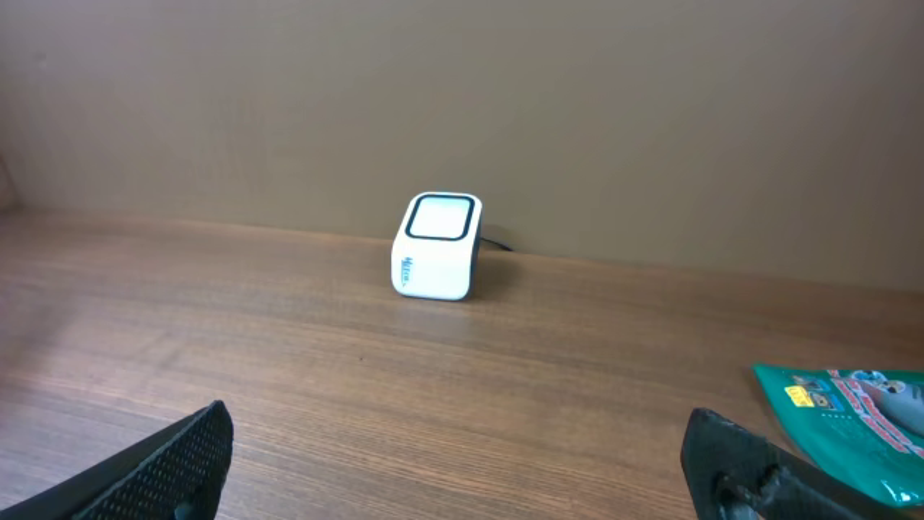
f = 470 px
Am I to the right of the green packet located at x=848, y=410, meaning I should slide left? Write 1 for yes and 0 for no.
0
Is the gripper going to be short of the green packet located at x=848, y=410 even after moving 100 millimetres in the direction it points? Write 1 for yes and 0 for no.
1
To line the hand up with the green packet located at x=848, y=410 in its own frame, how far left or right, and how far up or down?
285 millimetres right; 171 millimetres down
